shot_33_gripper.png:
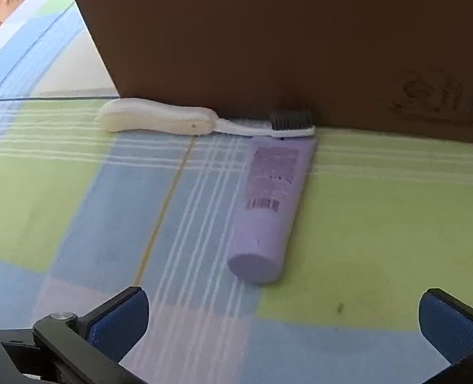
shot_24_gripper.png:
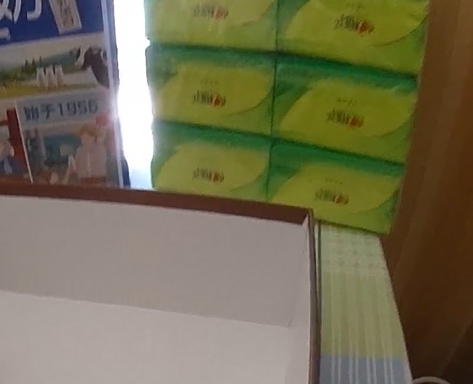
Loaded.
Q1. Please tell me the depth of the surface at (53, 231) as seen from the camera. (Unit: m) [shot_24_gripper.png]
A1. 0.364 metres.

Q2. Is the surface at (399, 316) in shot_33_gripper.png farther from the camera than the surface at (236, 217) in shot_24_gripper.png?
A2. No.

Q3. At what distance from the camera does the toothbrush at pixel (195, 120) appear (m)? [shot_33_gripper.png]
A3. 0.296 metres.

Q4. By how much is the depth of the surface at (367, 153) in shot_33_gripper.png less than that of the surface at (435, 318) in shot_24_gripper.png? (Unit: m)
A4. 0.486 metres.

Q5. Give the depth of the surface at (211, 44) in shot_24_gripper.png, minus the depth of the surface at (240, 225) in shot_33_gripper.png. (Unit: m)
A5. 0.244 metres.

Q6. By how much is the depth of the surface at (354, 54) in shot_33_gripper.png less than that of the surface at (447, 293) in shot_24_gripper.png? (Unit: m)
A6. 0.498 metres.

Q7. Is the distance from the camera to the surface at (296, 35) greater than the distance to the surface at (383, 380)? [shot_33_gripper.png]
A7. Yes.

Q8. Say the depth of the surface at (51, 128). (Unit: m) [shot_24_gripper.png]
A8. 0.489 metres.

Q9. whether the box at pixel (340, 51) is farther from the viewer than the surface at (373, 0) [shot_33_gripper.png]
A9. Yes.

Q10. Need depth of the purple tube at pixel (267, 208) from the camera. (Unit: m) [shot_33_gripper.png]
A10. 0.226 metres.

